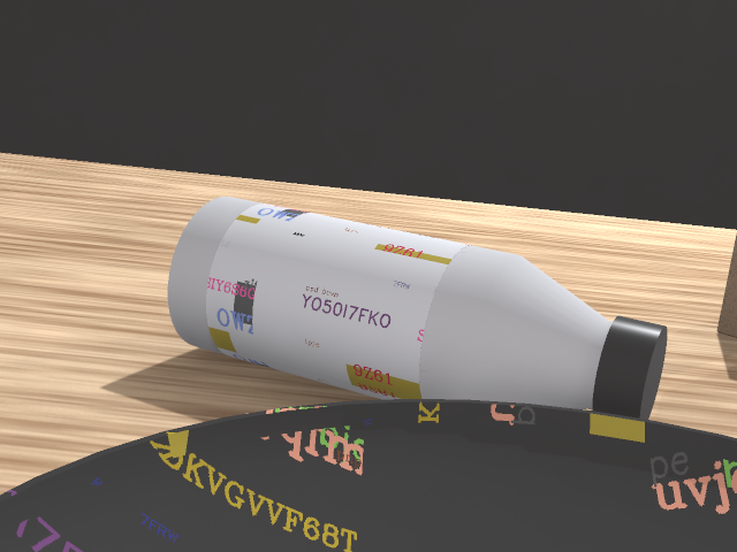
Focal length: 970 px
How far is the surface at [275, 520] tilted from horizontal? 33 degrees
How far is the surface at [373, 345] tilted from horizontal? 86 degrees
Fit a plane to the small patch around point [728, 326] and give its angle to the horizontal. 90 degrees
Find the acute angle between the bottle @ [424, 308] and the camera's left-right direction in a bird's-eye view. 27 degrees
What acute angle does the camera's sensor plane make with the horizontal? 75 degrees
